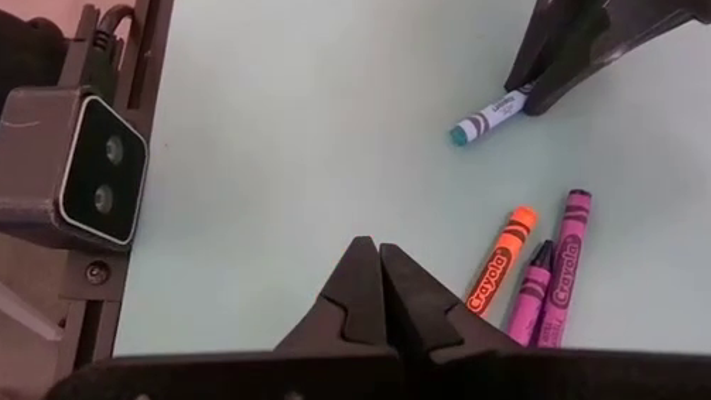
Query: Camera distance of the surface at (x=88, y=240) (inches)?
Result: 5.6 inches
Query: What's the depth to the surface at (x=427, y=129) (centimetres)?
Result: 19.2 centimetres
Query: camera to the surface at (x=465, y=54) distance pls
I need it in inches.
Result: 8.0 inches
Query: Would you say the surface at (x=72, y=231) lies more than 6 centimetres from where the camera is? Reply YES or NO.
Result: YES
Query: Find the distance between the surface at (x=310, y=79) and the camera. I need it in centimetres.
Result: 19.7 centimetres
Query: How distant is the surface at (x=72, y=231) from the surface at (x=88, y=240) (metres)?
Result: 0.010 metres
